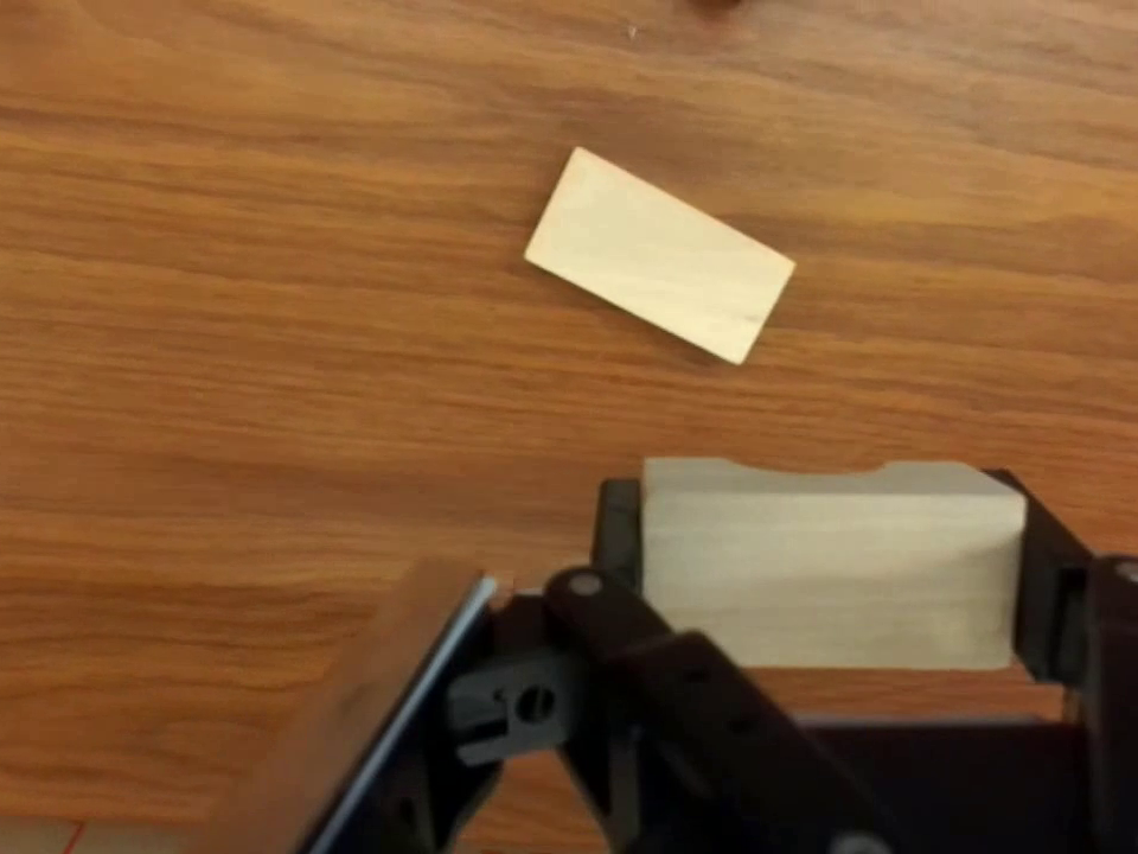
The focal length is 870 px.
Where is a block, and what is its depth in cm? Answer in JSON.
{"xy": [625, 241], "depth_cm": 21.5}
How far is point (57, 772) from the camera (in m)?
0.268
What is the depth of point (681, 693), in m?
0.091
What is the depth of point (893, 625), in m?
0.149
